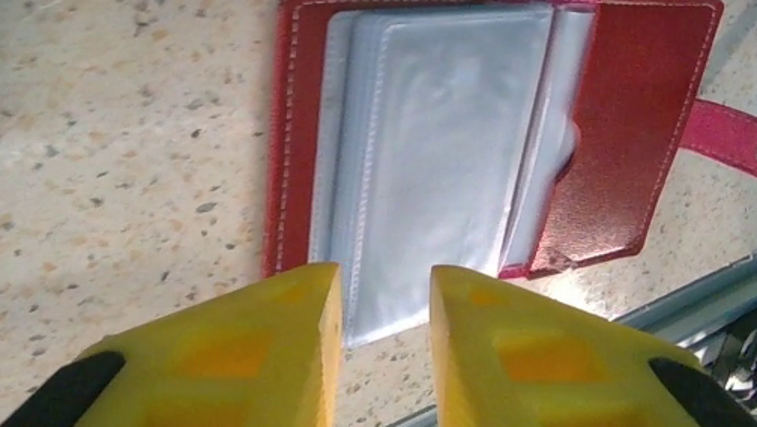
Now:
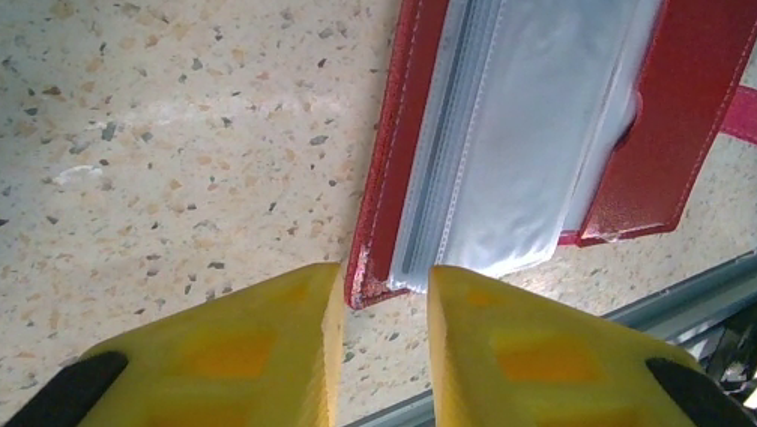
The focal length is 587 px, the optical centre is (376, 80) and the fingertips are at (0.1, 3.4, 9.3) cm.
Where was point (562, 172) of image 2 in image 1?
[487, 212]
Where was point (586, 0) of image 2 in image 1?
[485, 43]
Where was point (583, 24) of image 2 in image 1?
[485, 67]
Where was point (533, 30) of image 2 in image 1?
[424, 81]
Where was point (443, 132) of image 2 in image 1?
[339, 191]
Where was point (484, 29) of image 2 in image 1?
[365, 86]
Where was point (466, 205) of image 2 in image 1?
[373, 259]
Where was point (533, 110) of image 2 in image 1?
[440, 158]
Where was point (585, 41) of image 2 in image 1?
[491, 83]
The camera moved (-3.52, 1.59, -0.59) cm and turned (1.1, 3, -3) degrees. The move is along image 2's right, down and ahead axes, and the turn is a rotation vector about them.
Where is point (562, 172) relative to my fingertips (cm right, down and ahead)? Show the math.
In image 1: (487, 212)
Lens distortion: small
With the camera's turn undone = (487, 212) rotated by (-1.1, -3, 3) degrees = (449, 228)
Parallax in x = 449 - 562 = -113 px
Pixels from centre = 449 - 376 = 73 px
Depth = (focal length × move right - pixels from centre × move ahead) / parallax = (587 × (-3.52) - 73 × (-0.59)) / (-113) = (-2066.24 - (-43.07)) / (-113) = -2023.17 / (-113) = 17.9 cm
Right of the camera = (x - centre x) × depth / focal length = (562 - 376) × 17.9 / 587 = 5.7 cm
Down from the camera = (y - centre y) × depth / focal length = (172 - 80) × 17.9 / 587 = 2.8 cm
From the fingertips = (right, down, depth) - fingertips = (5.7, 2.8, 17.9) - (0.1, 3.4, 9.3) = (5.6, -0.6, 8.6) cm
Between the fingers? no
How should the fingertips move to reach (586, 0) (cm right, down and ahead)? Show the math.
In image 1: (485, 43)
Lens distortion: small
With the camera's turn undone = (485, 43) rotated by (-1.1, -3, 3) degrees = (455, 59)
Parallax in x = 455 - 586 = -131 px
Pixels from centre = 455 - 376 = 79 px
Depth = (focal length × move right - pixels from centre × move ahead) / parallax = (587 × (-3.52) - 79 × (-0.59)) / (-131) = (-2066.24 - (-46.61)) / (-131) = -2019.63 / (-131) = 15.4 cm
Right of the camera = (x - centre x) × depth / focal length = (586 - 376) × 15.4 / 587 = 5.5 cm
Down from the camera = (y - centre y) × depth / focal length = (0 - 80) × 15.4 / 587 = -2.1 cm
From the fingertips = (right, down, depth) - fingertips = (5.5, -2.1, 15.4) - (0.1, 3.4, 9.3) = (5.4, -5.5, 6.1) cm
Between the fingers? no
